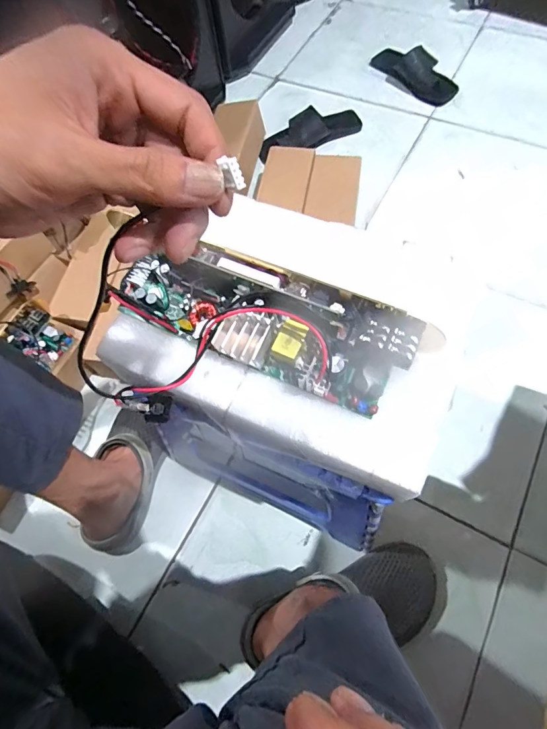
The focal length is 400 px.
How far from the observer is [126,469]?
54.9 cm

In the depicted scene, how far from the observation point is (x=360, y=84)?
958 mm

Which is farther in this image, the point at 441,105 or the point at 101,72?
the point at 441,105

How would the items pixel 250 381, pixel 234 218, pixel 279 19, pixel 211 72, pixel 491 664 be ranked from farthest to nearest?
pixel 279 19
pixel 211 72
pixel 491 664
pixel 234 218
pixel 250 381

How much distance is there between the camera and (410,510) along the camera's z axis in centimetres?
57.7

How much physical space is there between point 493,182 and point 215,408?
78.5 cm

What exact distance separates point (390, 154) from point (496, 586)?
814 millimetres

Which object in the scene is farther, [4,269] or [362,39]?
[362,39]

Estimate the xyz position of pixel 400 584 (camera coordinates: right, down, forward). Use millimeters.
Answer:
(158, 275, 501)

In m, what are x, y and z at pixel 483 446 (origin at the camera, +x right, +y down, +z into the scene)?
(0.309, 0.120, 0.591)

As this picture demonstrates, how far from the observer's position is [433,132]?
0.88 meters

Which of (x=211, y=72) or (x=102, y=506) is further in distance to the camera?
(x=211, y=72)

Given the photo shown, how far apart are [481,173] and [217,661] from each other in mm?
952

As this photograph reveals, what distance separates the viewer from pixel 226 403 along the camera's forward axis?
1.053 feet

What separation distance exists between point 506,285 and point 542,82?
1.974 ft

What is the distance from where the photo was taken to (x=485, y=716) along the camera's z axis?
45.6cm

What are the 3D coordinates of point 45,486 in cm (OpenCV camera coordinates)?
(-24.3, 13.0, 42.7)

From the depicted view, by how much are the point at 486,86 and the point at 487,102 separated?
0.05 m

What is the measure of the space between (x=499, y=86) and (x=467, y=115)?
0.410ft

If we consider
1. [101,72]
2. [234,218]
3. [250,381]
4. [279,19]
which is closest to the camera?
[101,72]

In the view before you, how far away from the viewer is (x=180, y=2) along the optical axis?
0.75 meters

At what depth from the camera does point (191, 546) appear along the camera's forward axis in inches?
22.53

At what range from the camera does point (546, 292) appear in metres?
0.70
